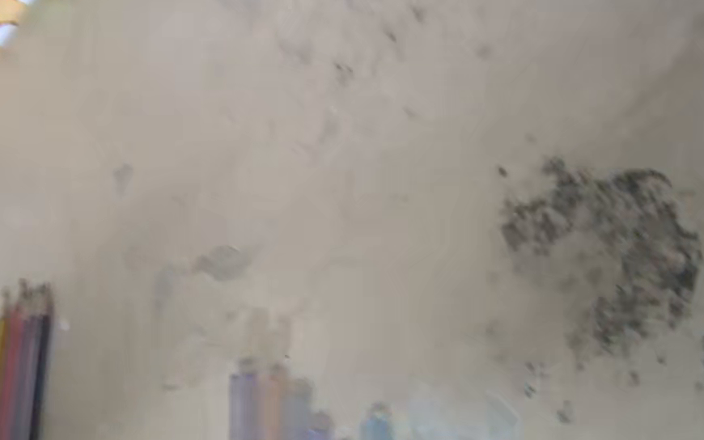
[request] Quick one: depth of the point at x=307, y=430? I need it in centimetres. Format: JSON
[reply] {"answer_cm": 19.9}
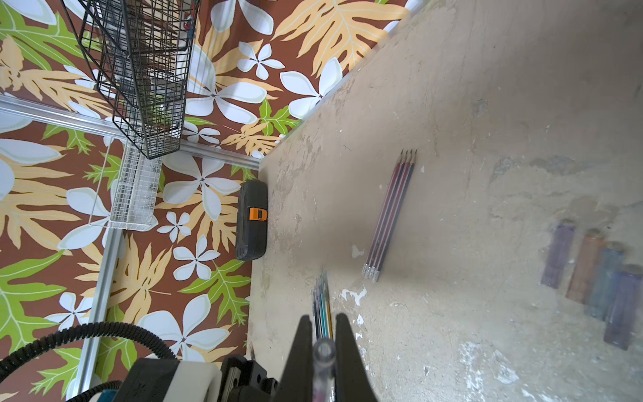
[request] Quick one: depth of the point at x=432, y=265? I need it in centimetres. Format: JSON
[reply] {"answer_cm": 27.1}
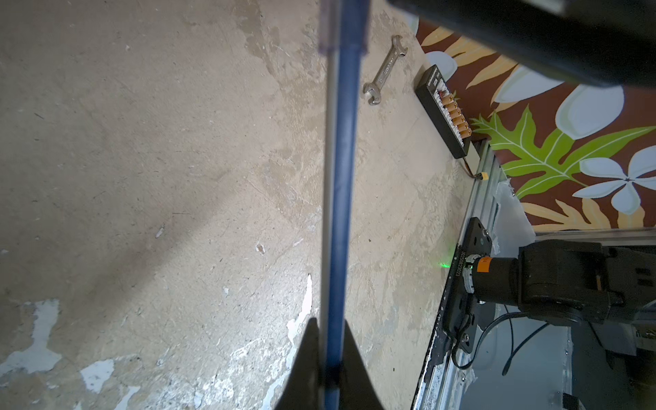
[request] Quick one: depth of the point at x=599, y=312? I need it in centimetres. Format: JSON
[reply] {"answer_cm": 24.5}
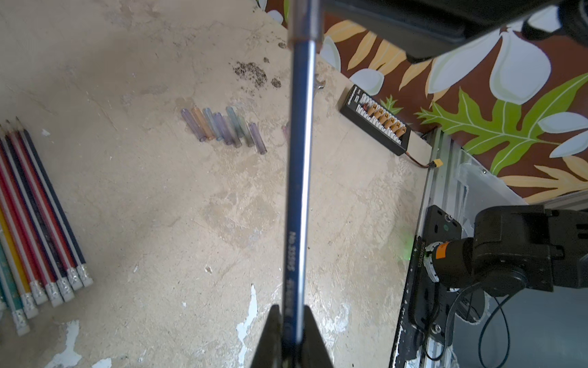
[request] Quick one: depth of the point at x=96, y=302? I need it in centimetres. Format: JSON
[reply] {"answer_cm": 21.0}
